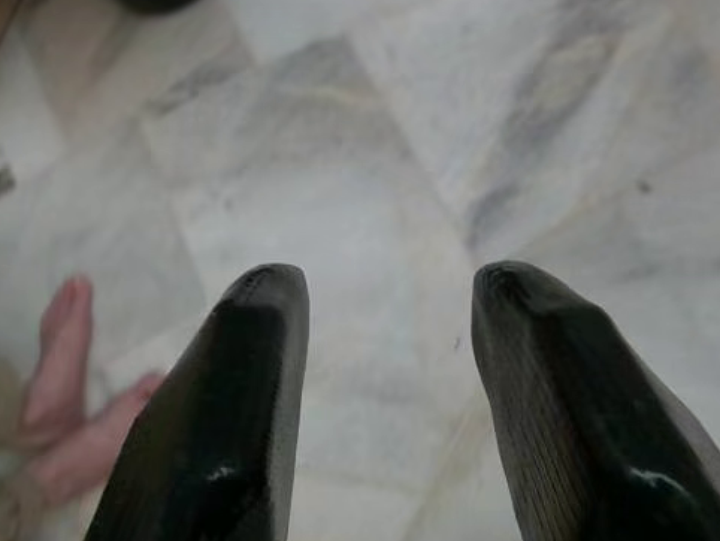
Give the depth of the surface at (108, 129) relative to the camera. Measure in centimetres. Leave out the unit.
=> 89.3
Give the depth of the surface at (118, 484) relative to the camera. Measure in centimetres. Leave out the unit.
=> 6.0
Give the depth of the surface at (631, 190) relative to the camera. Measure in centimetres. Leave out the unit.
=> 66.4
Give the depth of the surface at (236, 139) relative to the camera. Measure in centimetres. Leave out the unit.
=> 83.2
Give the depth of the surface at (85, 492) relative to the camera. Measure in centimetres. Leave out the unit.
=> 82.8
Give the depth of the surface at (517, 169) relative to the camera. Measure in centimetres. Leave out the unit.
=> 70.7
